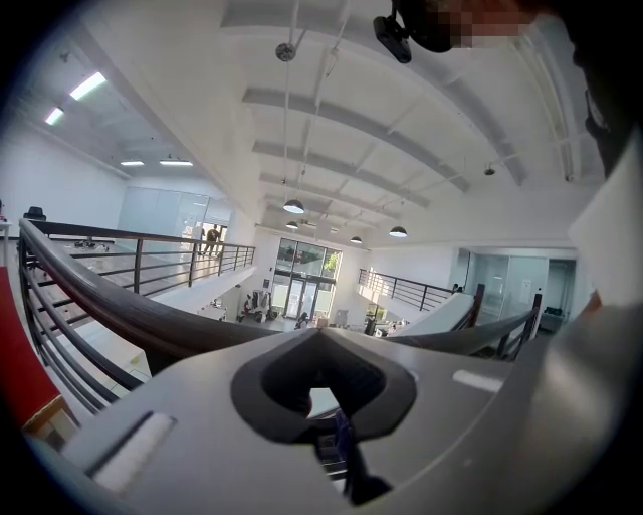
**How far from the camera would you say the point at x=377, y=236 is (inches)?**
approximately 249.4 inches

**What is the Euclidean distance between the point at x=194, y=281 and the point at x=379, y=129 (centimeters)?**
approximately 456.7 centimeters

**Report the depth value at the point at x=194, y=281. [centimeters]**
approximately 252.3 centimeters

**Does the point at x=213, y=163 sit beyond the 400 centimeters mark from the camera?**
nope

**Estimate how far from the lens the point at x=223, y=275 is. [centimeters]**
approximately 369.6 centimeters

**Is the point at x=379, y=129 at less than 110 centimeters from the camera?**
nope

